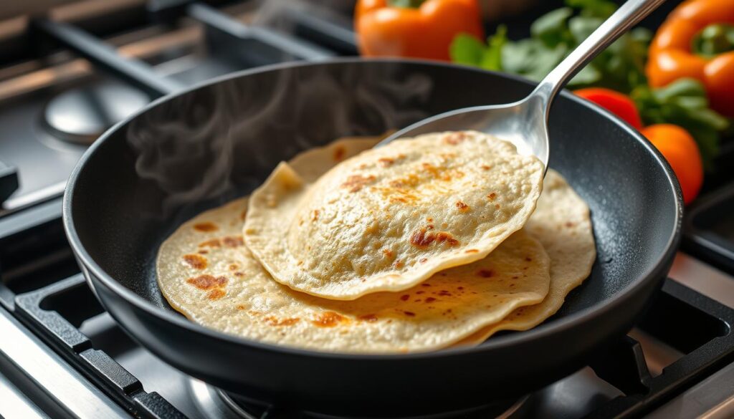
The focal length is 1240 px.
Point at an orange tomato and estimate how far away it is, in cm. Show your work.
Pixel: (679, 155)
Edges: (660, 124), (699, 190)
Apparent size = √((699 − 660)² + (190 − 124)²) = 77 px
Physical size ≈ 4.1 cm
Depth = focal length × physical size / apparent size = 1240 × 4.1 / 77 = 66.0 cm
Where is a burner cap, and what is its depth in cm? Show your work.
Pixel: (91, 110)
Edges: (44, 124), (145, 94)
Apparent size = √((145 − 44)² + (124 − 94)²) = 105 px
Physical size ≈ 6.6 cm
Depth = focal length × physical size / apparent size = 1240 × 6.6 / 105 = 77.9 cm
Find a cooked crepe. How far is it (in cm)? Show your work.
Pixel: (338, 325)
Edges: (159, 275), (538, 301)
Apparent size = √((538 − 159)² + (301 − 275)²) = 380 px
Physical size ≈ 17.1 cm
Depth = focal length × physical size / apparent size = 1240 × 17.1 / 380 = 55.8 cm
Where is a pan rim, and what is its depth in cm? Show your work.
Pixel: (375, 357)
Edges: (62, 220), (674, 246)
Apparent size = √((674 − 62)² + (246 − 220)²) = 613 px
Physical size ≈ 23.8 cm
Depth = focal length × physical size / apparent size = 1240 × 23.8 / 613 = 48.1 cm
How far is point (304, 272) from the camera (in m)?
0.568
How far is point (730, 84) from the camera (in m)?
0.726
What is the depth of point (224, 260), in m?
0.599
